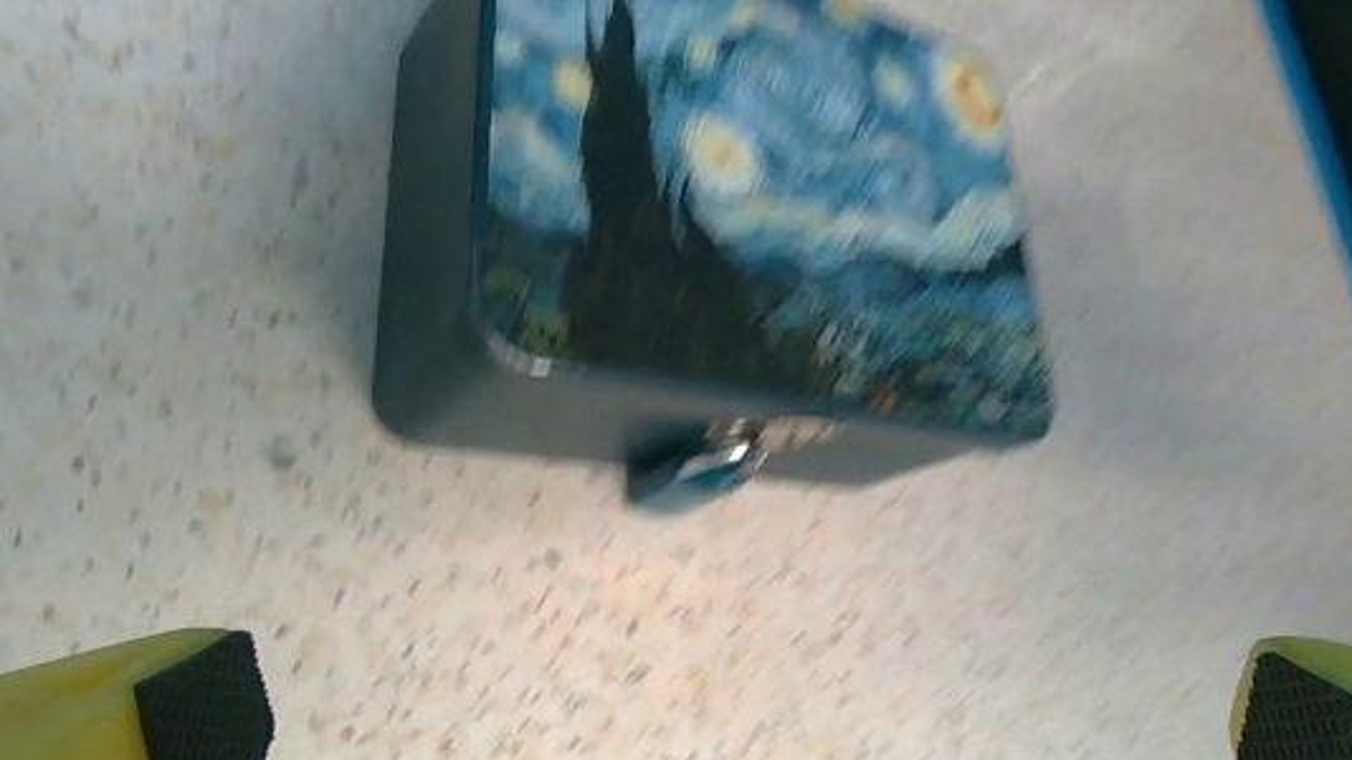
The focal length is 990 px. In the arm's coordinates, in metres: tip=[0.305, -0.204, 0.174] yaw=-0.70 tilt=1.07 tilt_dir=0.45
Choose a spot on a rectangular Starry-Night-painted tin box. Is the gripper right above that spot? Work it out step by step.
Rectangular Starry-Night-painted tin box: pixel (705, 221)
Where the gripper would land: (297, 745)
Offset right in the image ≈ 0.049 m
Offset up in the image ≈ 0.111 m
Image right, in the arm's axes = (cos(yaw), sin(yaw)) = (cos(-0.70), sin(-0.70)) = (0.765, -0.644)
Image up, in the arm's axes = (-sin(yaw), cos(yaw)) = (0.644, 0.765)
Move = offset right * image right + offset up * image up = 0.049 * (0.765, -0.644) + 0.111 * (0.644, 0.765) = (0.109, 0.053) m
New position = tip + move = (0.305, -0.204) + (0.109, 0.053) = (0.414, -0.151) m
Length of the move = sqrt(0.109^2 + 0.053^2) = 0.121 m
Lined up (within 0.02 m)? 0.121 >= 0.02, so no
